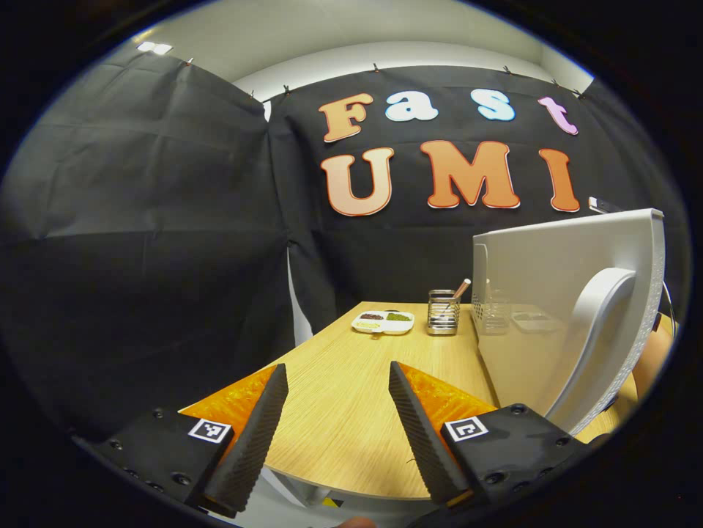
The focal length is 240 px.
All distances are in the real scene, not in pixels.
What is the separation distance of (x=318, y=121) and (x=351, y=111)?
167 mm

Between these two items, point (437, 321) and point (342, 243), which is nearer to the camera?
point (437, 321)

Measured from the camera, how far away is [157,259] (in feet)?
1.519

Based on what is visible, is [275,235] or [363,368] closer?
[363,368]

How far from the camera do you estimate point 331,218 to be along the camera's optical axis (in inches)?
37.99

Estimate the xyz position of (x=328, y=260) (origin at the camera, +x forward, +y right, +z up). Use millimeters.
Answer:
(1051, -104, 17)

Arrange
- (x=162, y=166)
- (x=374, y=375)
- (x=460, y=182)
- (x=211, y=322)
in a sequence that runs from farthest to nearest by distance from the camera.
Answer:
(x=460, y=182) → (x=211, y=322) → (x=162, y=166) → (x=374, y=375)

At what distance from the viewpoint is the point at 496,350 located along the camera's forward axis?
0.275 metres

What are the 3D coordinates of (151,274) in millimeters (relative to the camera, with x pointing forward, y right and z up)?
(448, -518, -30)

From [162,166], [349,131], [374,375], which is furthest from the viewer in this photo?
[349,131]

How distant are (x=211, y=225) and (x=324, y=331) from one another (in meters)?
0.513

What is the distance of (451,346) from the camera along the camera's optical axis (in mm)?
442

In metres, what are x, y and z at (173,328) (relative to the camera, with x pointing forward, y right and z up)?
(0.503, -0.505, -0.209)

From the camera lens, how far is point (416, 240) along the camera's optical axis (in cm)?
86.4

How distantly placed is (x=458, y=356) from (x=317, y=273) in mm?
786

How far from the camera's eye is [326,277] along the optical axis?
108.3 centimetres

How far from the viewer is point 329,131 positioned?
913 millimetres

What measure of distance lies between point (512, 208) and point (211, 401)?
97.9 cm

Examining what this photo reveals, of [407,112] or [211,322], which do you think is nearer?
[211,322]

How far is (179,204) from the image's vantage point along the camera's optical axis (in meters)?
0.536

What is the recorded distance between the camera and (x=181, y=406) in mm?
456

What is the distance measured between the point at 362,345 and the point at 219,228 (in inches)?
23.73

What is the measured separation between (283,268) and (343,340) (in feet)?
1.917
